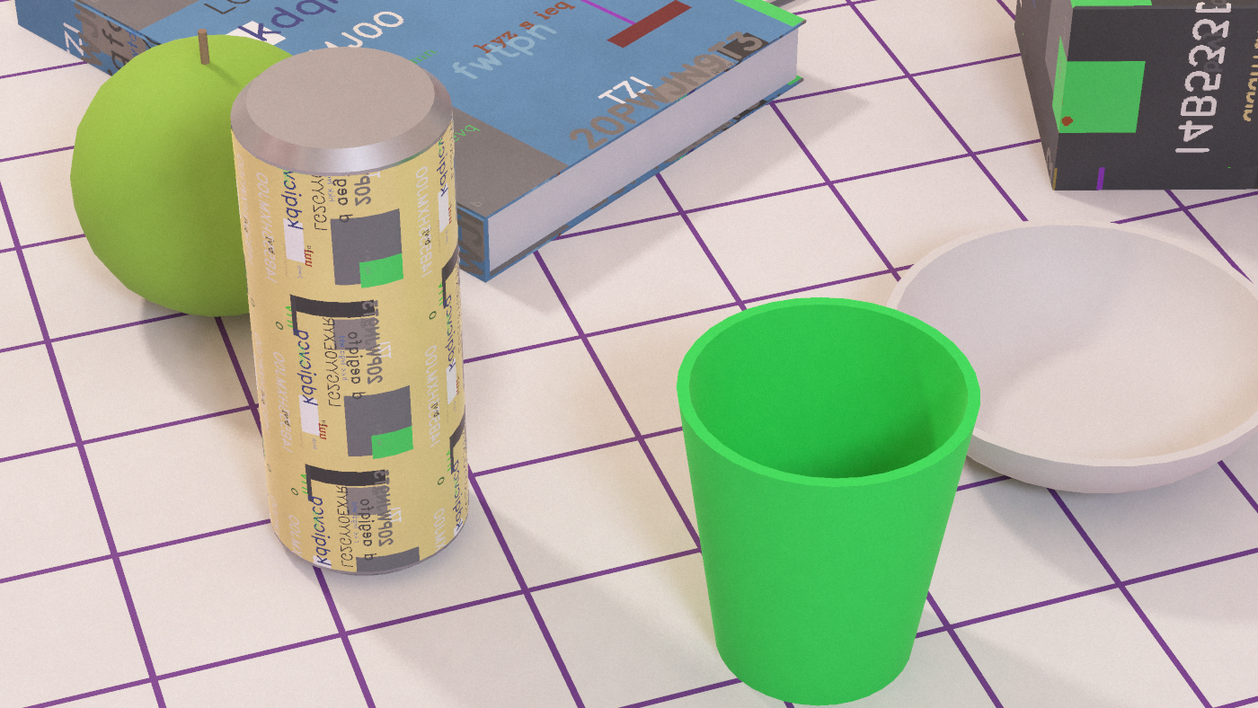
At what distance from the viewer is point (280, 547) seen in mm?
747

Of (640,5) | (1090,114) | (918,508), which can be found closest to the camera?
(918,508)

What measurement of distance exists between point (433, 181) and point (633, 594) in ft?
0.425

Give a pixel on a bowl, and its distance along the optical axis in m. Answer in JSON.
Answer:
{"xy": [1094, 350], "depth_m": 0.809}

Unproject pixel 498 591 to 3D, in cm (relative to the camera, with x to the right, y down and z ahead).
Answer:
(-3.4, 6.2, 73.4)

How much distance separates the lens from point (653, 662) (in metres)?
0.713

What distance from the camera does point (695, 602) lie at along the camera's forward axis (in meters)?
0.731

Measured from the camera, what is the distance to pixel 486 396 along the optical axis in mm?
798

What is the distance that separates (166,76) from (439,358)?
0.467 ft

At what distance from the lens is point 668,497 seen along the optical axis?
76.4cm

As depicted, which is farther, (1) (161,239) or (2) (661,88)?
(2) (661,88)

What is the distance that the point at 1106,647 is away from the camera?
718 millimetres

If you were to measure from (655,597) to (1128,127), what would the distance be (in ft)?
0.779

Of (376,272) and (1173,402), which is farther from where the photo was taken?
(1173,402)

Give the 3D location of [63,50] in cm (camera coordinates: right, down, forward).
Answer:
(-18.9, -10.1, 94.3)

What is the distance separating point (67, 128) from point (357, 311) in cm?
26.0

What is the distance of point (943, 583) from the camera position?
2.417 ft

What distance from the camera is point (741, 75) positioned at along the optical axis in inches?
35.56

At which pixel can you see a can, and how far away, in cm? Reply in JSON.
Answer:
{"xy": [355, 305], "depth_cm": 67.9}
